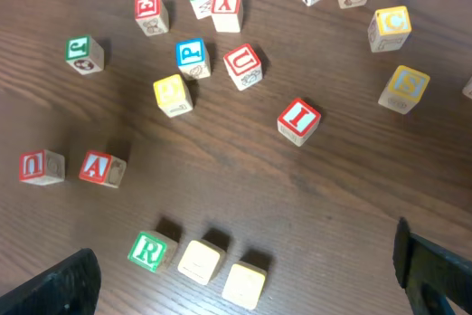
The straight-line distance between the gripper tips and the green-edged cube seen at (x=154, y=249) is 19.6 centimeters.
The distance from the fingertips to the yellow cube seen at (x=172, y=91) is 24.5 centimeters.
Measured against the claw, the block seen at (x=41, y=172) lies left.
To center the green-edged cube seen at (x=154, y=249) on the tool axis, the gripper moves 8.0 centimeters left and 11.3 centimeters down.
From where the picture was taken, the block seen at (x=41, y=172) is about 30.4 centimeters away.
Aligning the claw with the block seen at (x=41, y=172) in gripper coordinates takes 20.9 centimeters left and 6.5 centimeters down.
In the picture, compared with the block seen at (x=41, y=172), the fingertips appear lower.
